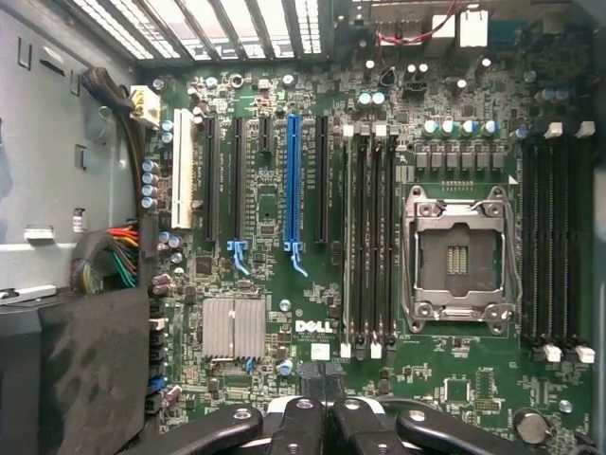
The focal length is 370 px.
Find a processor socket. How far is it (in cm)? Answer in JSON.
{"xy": [459, 250], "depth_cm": 26.3}
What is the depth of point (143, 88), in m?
0.264
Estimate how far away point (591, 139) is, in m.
0.256
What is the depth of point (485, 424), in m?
0.261
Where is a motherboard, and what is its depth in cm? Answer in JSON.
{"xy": [257, 398], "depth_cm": 27.6}
